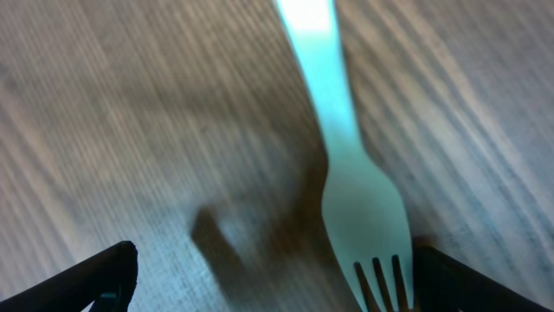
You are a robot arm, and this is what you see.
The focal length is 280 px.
How far do I need to slide sideways to line up with the fork?
Answer: Right by 3.1 centimeters.
How far away along the pointing direction is the fork from the gripper fingertips?
Answer: 1.2 centimeters.
